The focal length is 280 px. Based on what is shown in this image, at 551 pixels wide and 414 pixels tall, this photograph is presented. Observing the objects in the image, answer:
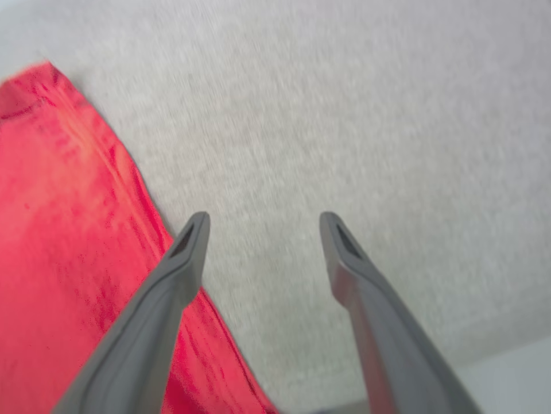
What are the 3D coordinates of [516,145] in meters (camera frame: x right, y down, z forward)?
(0.130, -0.033, 0.153)

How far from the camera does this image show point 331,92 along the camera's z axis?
180mm

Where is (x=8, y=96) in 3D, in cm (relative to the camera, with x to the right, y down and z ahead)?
(-20.3, -8.4, 19.3)

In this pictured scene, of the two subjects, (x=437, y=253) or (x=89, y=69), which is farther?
(x=89, y=69)

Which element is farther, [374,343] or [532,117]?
[532,117]

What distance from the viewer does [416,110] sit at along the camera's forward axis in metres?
0.17

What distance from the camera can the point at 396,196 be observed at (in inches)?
6.20

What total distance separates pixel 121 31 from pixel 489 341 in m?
0.33

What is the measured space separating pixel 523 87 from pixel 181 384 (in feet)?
0.83

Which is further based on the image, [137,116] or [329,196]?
[137,116]

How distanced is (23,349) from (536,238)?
0.29 meters

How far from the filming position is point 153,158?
18.2 cm

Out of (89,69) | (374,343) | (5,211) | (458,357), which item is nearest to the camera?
(374,343)

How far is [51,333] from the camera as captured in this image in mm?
150

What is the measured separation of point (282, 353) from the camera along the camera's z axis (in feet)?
0.46

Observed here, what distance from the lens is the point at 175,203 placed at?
0.17m

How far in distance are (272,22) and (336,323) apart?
21.1 cm

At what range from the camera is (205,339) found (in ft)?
0.48

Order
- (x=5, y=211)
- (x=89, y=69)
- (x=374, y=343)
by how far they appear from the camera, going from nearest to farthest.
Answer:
(x=374, y=343), (x=5, y=211), (x=89, y=69)

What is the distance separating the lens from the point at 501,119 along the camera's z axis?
0.16m

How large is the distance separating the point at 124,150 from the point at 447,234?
0.663 ft

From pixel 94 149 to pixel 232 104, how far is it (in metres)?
0.10

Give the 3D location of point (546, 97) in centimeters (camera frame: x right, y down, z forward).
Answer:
(15.7, -6.3, 16.2)
